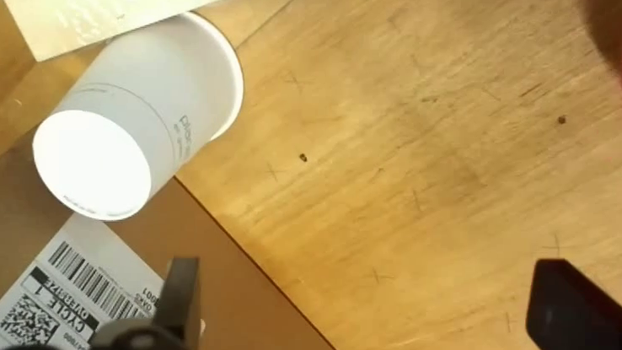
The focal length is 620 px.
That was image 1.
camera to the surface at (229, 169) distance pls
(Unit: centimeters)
About 40 cm.
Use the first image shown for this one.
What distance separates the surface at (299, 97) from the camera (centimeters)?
About 37 cm.
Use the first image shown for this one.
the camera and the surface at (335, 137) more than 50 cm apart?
No.
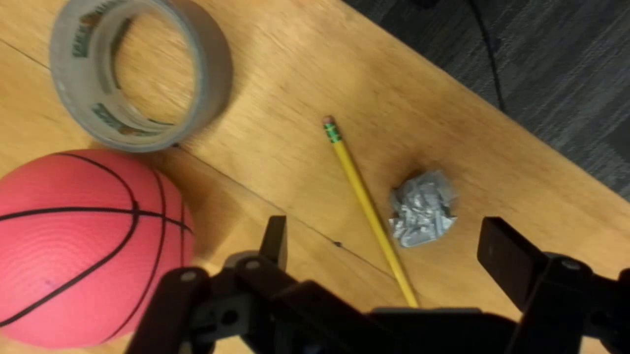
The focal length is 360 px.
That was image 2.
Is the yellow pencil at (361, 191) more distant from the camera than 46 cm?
No.
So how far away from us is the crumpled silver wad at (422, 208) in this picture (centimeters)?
About 24 cm.
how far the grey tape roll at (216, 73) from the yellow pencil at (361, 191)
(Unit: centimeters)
About 12 cm.
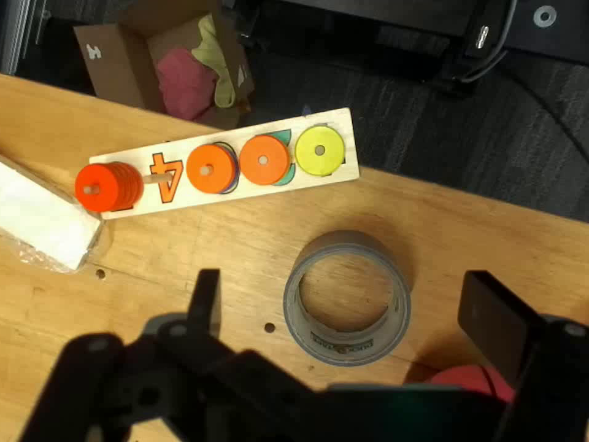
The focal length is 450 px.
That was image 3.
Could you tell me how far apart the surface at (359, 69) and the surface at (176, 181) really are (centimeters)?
About 94 cm.
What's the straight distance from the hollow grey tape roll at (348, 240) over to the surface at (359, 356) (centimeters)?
About 8 cm.
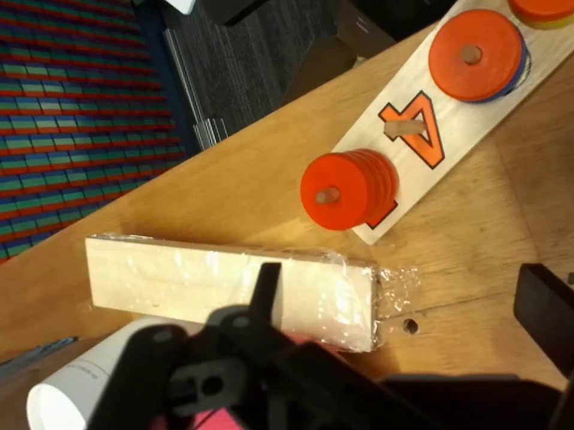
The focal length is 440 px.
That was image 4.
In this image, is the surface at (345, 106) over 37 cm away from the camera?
No.
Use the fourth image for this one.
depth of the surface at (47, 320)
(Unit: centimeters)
About 46 cm.
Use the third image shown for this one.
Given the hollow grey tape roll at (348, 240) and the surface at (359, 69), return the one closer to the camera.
The hollow grey tape roll at (348, 240).
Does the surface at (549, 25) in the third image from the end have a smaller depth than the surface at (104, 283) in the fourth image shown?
No.
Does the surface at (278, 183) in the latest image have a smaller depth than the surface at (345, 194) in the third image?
Yes.
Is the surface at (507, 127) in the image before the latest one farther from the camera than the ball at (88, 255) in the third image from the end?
Yes.
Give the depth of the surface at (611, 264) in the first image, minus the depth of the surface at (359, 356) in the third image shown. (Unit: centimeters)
5 cm.
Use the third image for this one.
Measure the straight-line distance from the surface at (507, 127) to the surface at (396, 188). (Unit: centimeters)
About 98 cm.
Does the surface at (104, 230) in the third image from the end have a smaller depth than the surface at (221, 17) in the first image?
Yes.
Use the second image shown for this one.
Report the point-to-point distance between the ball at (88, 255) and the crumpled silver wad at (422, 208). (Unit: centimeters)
About 20 cm.
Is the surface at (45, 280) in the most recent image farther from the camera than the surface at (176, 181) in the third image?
Yes.
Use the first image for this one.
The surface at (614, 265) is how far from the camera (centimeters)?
About 38 cm.
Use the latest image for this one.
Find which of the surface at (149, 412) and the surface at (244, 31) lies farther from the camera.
The surface at (244, 31).
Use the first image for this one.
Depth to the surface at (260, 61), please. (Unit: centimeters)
About 36 cm.
